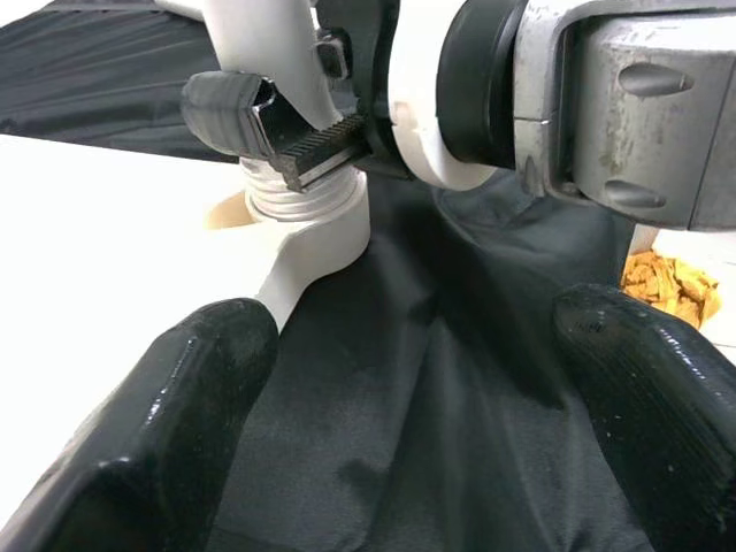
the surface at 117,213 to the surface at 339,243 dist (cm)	10.8
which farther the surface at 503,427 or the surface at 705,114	surface at 503,427
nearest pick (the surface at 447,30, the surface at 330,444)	surface at 447,30
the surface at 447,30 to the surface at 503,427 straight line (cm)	11.6
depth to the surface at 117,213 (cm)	21.2
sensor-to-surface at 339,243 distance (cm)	19.2
